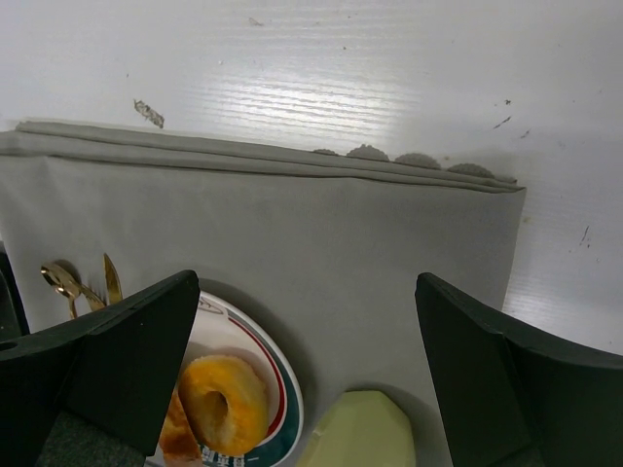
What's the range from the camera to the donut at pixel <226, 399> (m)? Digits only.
0.312

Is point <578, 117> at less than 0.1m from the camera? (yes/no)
No.

